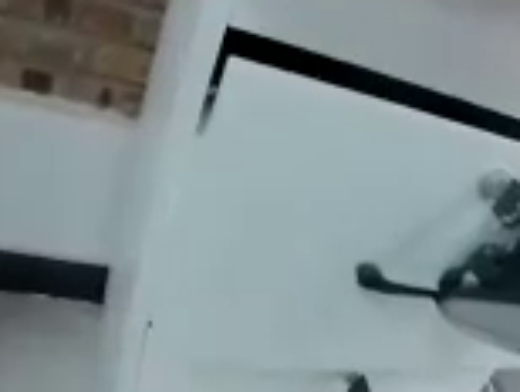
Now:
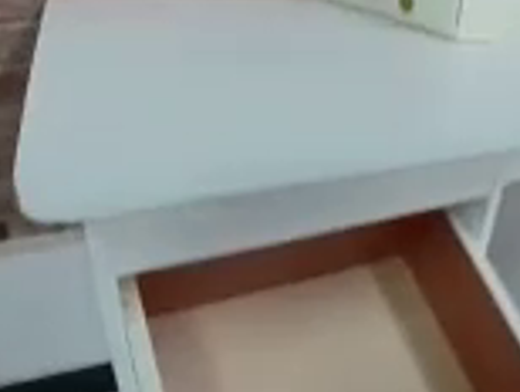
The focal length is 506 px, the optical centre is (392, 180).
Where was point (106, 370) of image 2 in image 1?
[98, 274]
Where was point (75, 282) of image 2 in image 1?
[102, 165]
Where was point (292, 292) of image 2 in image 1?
hidden
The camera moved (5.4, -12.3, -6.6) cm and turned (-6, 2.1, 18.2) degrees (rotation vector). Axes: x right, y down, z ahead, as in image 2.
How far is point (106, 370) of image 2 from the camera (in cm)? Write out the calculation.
Match in image 1: (98, 274)
Lens distortion: too large to triangulate
Depth by eye ≈ 84.9 cm
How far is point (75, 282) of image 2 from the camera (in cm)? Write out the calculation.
Match in image 1: (102, 165)
Lens distortion: too large to triangulate
Depth by eye ≈ 77.9 cm
